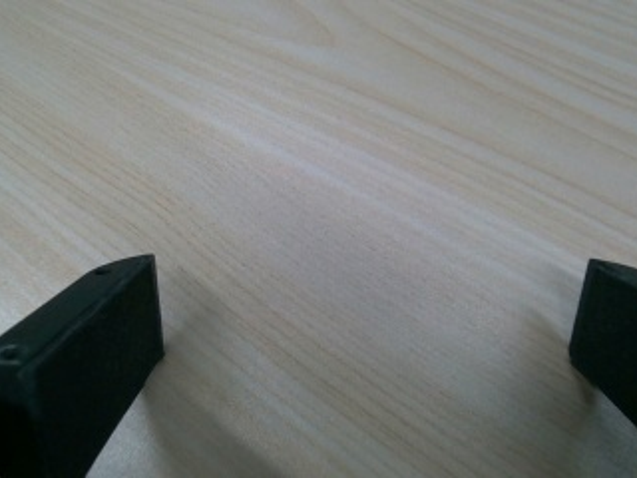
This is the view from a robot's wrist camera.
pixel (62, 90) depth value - 0.13 metres
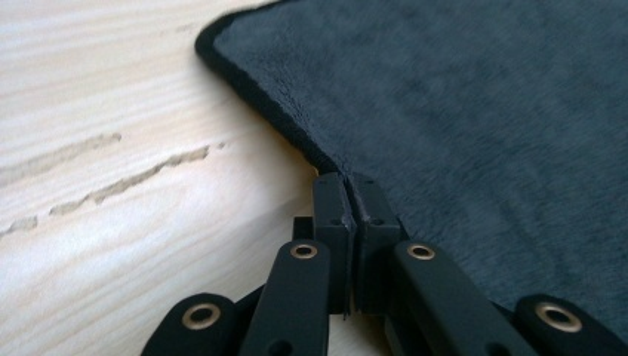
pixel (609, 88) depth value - 0.21 metres
